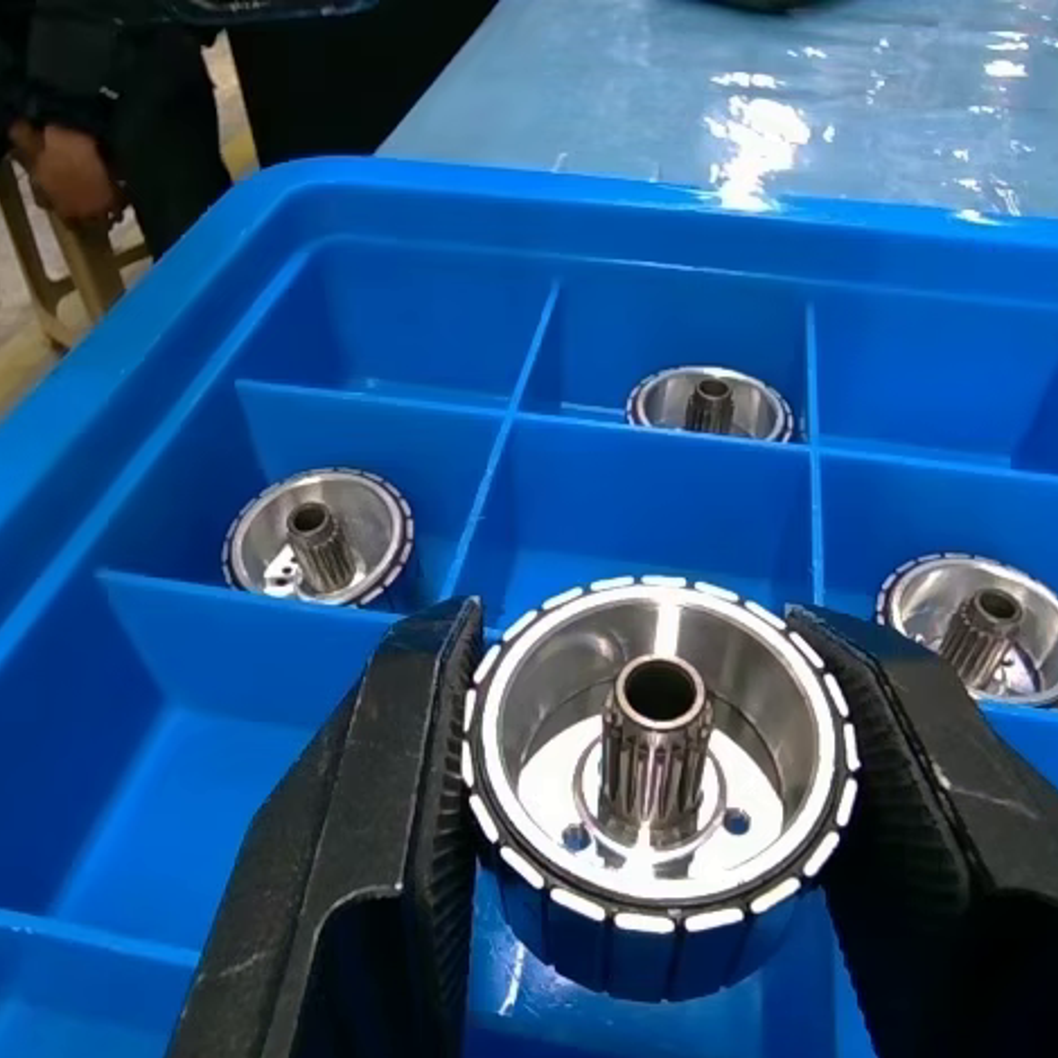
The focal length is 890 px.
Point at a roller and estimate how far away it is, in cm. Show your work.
Pixel: (659, 781)
Endpoints: (600, 580), (734, 983)
Apparent span = sqrt((734 - 600)**2 + (983 - 580)**2) = 425 px
Physical span ~ 3.9 cm
Distance = focal length * physical span / apparent span = 890 * 3.9 / 425 = 8.2 cm
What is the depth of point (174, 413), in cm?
15.3
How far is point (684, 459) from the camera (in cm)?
15.5
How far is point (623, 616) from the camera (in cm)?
8.9
